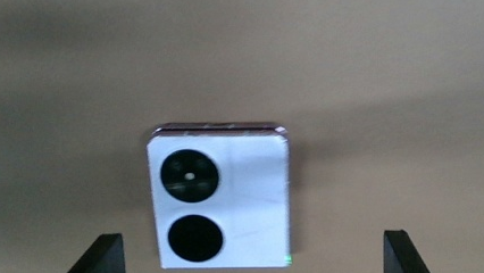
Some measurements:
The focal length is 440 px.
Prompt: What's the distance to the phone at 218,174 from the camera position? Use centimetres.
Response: 23 cm

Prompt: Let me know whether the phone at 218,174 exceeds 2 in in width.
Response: Yes

